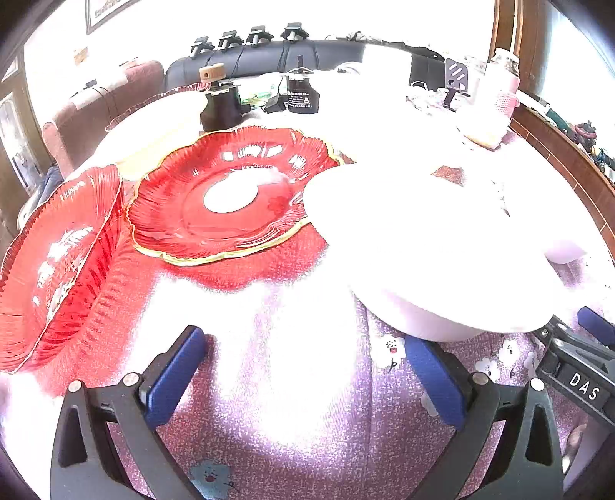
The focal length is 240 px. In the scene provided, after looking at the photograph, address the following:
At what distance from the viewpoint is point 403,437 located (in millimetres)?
77

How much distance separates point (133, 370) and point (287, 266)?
0.107 meters

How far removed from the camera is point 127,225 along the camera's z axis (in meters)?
0.123

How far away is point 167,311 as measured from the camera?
11.4cm

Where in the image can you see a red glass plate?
[215,200]

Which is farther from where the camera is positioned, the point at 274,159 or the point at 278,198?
the point at 274,159

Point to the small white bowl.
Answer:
[423, 254]

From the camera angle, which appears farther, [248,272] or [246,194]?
[246,194]

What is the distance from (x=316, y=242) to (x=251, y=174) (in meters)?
0.091

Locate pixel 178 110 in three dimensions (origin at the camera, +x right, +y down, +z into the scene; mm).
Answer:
(-151, -175, 208)

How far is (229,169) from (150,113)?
17.3 centimetres

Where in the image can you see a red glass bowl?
(58,265)

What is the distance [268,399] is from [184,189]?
16.7 centimetres

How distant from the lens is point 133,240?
0.117 meters

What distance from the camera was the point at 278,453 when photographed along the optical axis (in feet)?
0.245

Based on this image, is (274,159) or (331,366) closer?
(331,366)

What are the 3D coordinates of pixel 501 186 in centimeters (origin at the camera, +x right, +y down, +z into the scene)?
(22.3, -8.3, 19.2)

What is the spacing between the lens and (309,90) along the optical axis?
0.816 feet

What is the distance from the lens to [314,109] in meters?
0.269

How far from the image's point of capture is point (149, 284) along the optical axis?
0.123m
